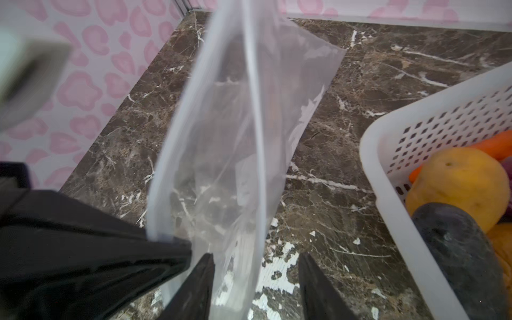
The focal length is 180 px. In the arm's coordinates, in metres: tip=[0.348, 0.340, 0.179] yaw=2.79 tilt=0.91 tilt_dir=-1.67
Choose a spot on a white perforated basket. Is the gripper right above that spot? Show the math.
White perforated basket: pixel (466, 114)
Going straight down, the gripper lands at: (290, 250)
Gap right in the image ~ 0.183 m
Gap up in the image ~ 0.113 m
Image right, in the arm's axes = (cos(yaw), sin(yaw)) = (cos(2.79), sin(2.79)) = (-0.939, 0.344)
Image up, in the arm's axes = (-sin(yaw), cos(yaw)) = (-0.344, -0.939)
Move = gap right * image right + gap up * image up = 0.183 * (-0.939, 0.344) + 0.113 * (-0.344, -0.939) = (-0.211, -0.043) m
Target = tip + move = (0.348, 0.340) + (-0.211, -0.043) = (0.137, 0.297) m
Length of the move = sqrt((-0.211)**2 + (-0.043)**2) = 0.215 m
Lined up (within 0.02 m)? 0.215 >= 0.02, so no
